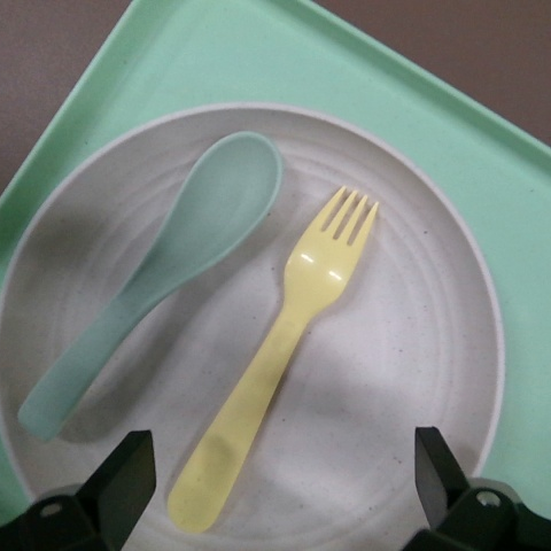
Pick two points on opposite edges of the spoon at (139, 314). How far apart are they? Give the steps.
True span ≈ 14.5 cm
Endpoints: (49, 439), (266, 139)
Apparent span = sqrt((266 - 49)^2 + (439 - 139)^2) = 370 px
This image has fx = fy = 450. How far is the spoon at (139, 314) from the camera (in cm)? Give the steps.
Depth = focal length * true span / apparent span = 450 * 14.5 / 370 = 17.6 cm
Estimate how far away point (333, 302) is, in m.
0.193
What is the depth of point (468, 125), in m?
0.194
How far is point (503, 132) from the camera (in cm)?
18.7
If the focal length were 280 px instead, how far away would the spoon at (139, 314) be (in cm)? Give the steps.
Depth = focal length * true span / apparent span = 280 * 14.5 / 370 = 11.0 cm
